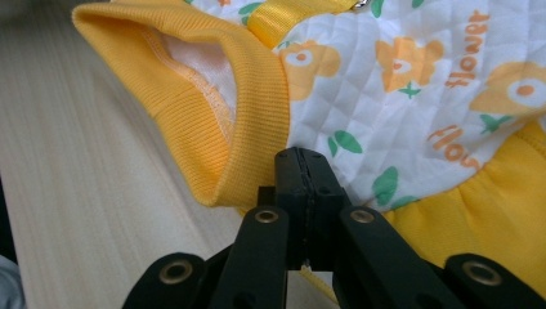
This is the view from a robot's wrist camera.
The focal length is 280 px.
is the camera less than 0.054 metres away from the ribbed collar seen at (213, 110)
Return JSON. -> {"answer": false}
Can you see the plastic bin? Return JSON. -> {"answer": false}
Would you say the surface at (128, 249) is behind the surface at (428, 142), depth-wise, from the camera's view? Return JSON. -> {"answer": true}
How far away from the viewer does the surface at (482, 228) sit? Answer in meters. Return JSON. -> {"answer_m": 0.089}
